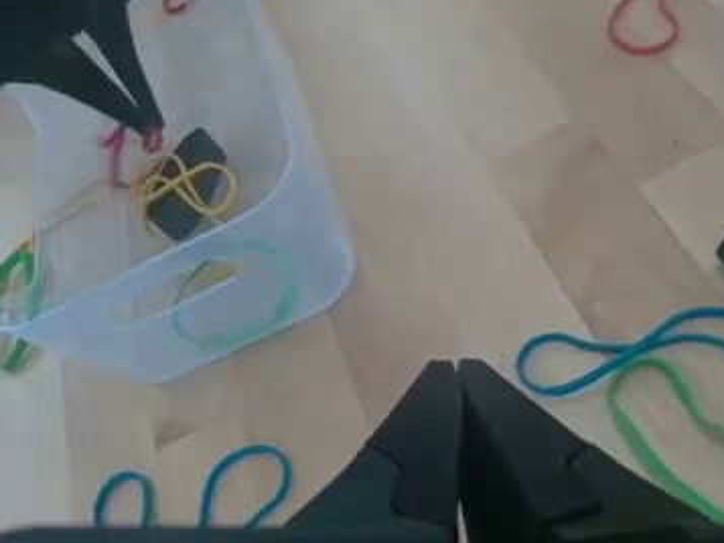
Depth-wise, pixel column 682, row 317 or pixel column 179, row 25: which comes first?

pixel column 682, row 317

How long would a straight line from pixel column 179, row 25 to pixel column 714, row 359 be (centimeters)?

40.1 centimetres

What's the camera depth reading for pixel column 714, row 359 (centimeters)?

22.3 centimetres

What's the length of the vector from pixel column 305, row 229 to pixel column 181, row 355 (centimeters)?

8.7 centimetres

